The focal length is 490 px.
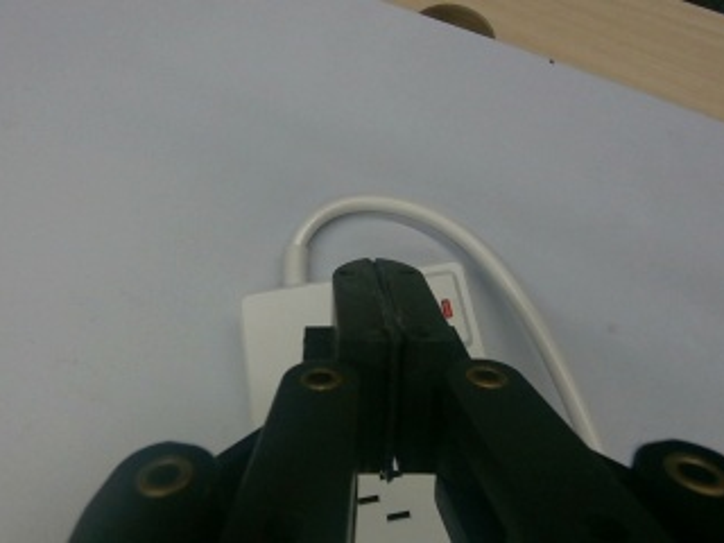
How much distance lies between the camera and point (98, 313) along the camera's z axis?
7.62 inches

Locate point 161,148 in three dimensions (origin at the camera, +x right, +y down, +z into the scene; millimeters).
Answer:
(-92, -57, 219)

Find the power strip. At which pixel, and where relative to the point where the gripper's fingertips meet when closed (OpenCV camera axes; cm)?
(274, 340), offset (-3.2, 1.6, 5.9)

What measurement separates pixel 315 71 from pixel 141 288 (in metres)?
0.131

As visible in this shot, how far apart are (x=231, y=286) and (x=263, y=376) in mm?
50

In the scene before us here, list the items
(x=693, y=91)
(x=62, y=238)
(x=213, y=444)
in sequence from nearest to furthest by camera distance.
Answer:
(x=213, y=444) → (x=62, y=238) → (x=693, y=91)

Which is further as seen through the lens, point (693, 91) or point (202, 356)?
point (693, 91)

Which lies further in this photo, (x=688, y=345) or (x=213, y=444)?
(x=688, y=345)

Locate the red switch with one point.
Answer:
(446, 306)

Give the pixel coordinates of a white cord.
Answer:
[394, 207]

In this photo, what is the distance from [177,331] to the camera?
0.636 ft

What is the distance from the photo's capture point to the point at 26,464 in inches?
6.83

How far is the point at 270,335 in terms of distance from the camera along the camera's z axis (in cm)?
17.2

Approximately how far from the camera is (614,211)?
22.3cm

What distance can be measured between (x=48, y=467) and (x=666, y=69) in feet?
1.149

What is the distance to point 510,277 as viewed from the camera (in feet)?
0.634

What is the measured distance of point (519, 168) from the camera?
22.7 cm

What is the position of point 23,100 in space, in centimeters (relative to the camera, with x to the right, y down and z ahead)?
(-16.1, -8.2, 22.2)

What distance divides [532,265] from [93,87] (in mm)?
219

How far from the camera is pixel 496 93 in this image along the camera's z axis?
23.8 cm
